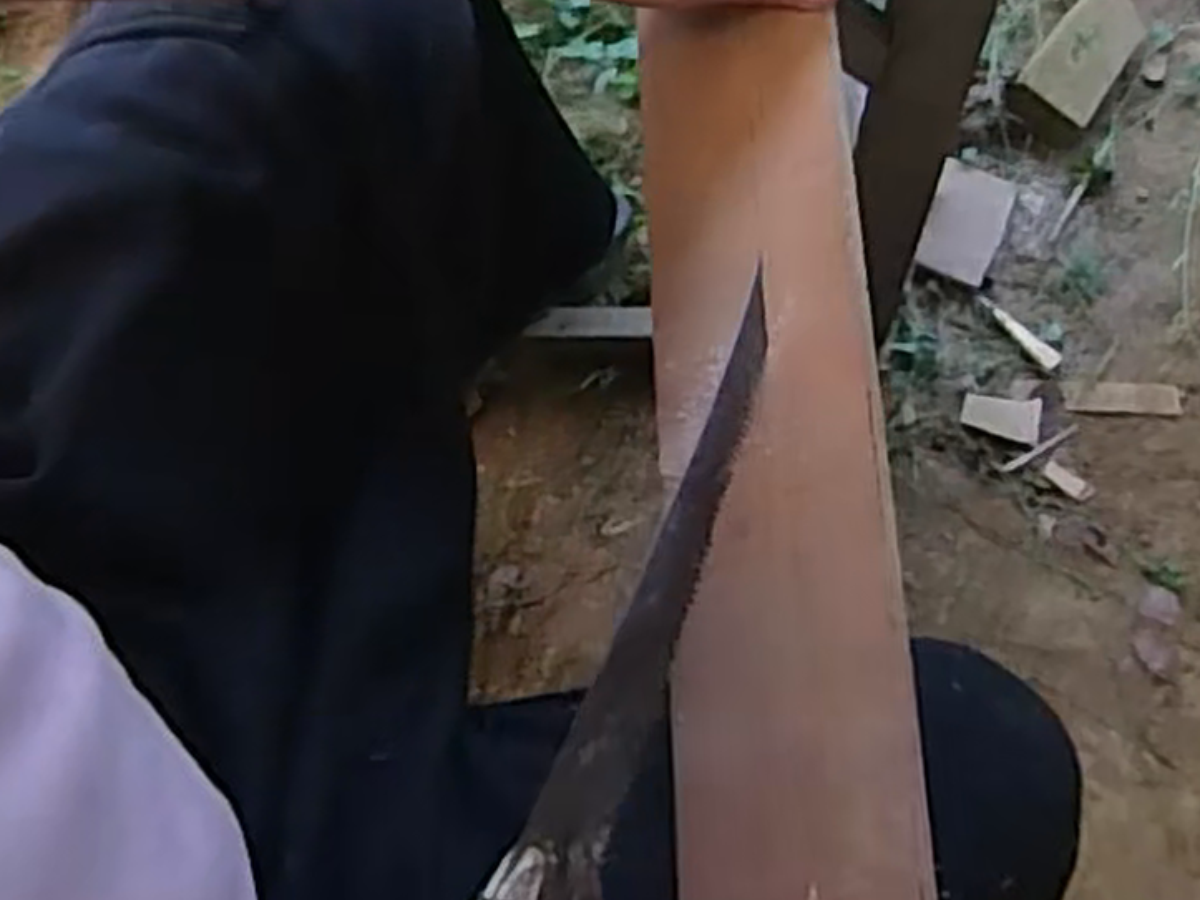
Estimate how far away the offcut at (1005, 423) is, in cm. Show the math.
Opposite edges: (959, 417), (1040, 424)
Actual span ~ 7.2 cm
Span in the image = sqrt((1040 - 959)**2 + (424 - 417)**2) = 81 px
Focal length ~ 1290 px
Depth = focal length * actual span / span in the image = 1290 * 7.2 / 81 = 114.7 cm
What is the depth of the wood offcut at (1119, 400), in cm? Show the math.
Opposite edges: (1067, 403), (1183, 407)
Actual span ~ 10.3 cm
Span in the image = sqrt((1183 - 1067)**2 + (407 - 403)**2) = 116 px
Depth = focal length * actual span / span in the image = 1290 * 10.3 / 116 = 114.5 cm
